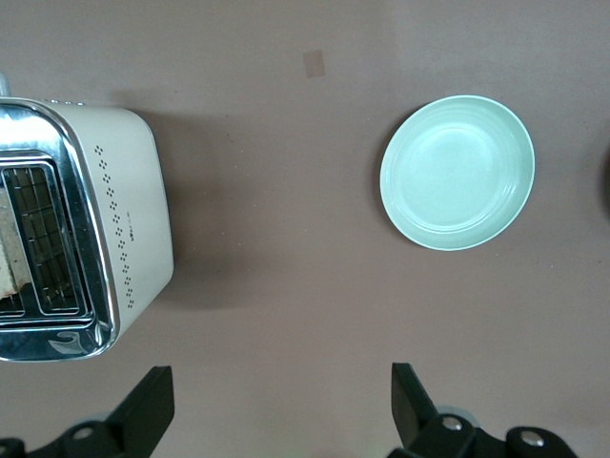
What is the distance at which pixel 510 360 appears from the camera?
1.885 ft

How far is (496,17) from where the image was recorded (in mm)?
439

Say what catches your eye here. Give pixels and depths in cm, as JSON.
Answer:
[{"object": "toaster", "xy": [125, 219], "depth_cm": 37.4}]

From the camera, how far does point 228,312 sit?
55.0 centimetres

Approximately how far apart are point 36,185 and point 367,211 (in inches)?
14.68

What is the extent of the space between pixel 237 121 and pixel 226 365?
368mm

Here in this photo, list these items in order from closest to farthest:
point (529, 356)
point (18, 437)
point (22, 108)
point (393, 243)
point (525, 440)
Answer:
point (525, 440) < point (22, 108) < point (393, 243) < point (529, 356) < point (18, 437)

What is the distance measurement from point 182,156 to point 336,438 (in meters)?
0.513

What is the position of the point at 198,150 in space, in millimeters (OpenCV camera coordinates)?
(-143, -108, 482)

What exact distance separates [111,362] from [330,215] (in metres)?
0.413

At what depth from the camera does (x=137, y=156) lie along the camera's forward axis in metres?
0.411

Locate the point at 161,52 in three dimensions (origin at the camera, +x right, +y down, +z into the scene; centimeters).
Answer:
(-17.9, -22.0, 44.8)

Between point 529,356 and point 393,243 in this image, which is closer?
point 393,243

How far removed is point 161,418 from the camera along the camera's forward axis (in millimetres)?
138

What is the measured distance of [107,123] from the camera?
0.368 meters

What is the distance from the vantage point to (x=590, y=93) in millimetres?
463

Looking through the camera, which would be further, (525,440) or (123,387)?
(123,387)

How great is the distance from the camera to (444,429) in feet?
0.334
